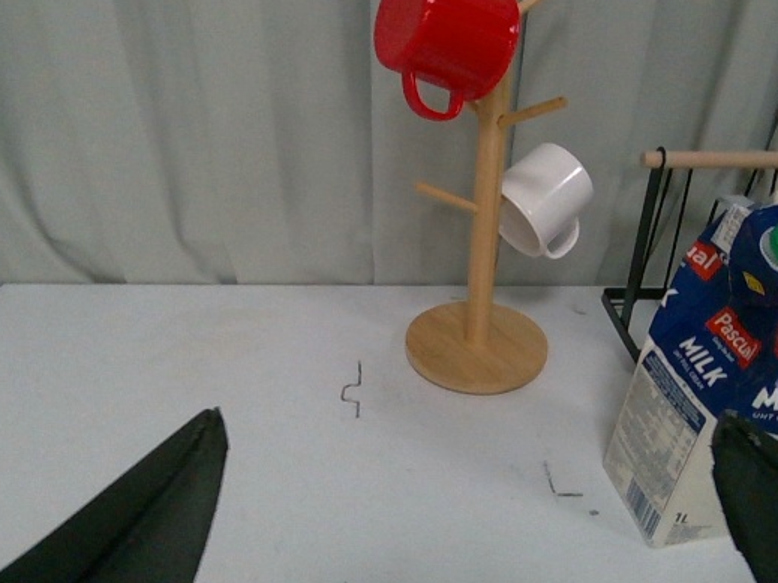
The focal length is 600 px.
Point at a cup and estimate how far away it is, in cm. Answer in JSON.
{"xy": [547, 186], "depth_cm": 46.4}
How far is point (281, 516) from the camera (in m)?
0.39
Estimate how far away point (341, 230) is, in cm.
58.2
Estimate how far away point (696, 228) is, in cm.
56.4
